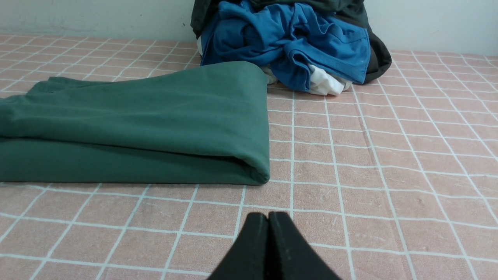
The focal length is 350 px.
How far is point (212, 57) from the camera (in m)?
0.554
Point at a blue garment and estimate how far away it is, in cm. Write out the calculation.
Position in the image: (288, 38)
Opposite edges: (210, 22), (367, 65)
Size in pixels = √((367 − 210)² + (65 − 22)²) = 163 px
Physical size ≈ 25.4 cm
Depth = focal length × physical size / size in pixels = 350 × 25.4 / 163 = 54.5 cm
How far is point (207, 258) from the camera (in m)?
0.283
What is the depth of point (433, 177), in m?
0.381
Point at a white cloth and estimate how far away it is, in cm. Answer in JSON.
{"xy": [327, 84], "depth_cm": 52.4}
